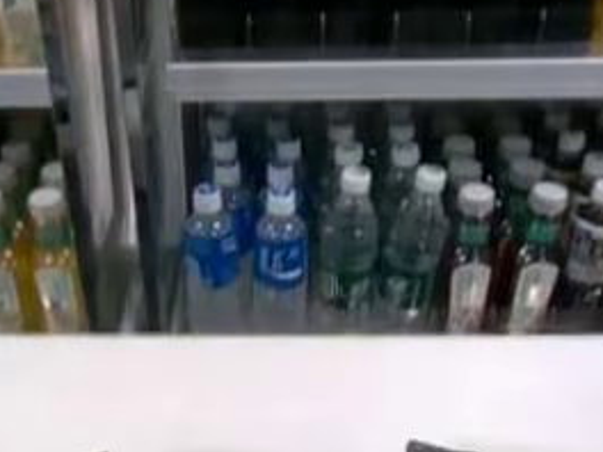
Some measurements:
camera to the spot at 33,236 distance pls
Maybe 0.873 m.
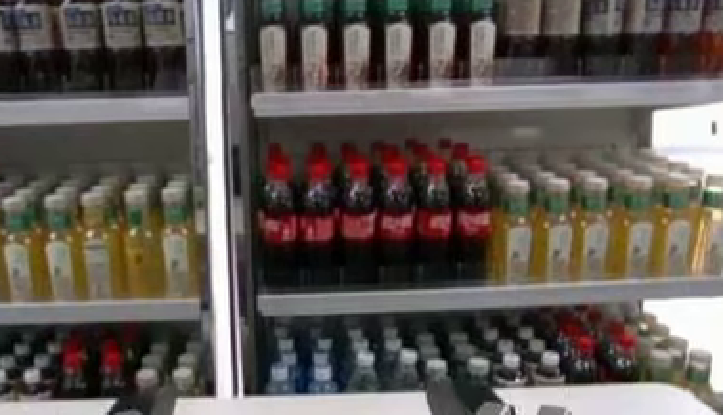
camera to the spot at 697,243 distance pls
Maybe 1.229 m.
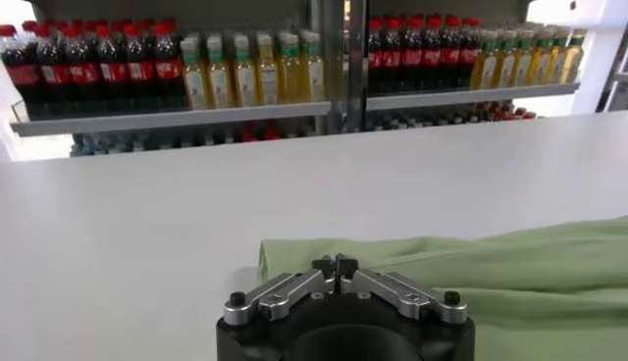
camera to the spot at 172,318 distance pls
Maybe 0.219 m.
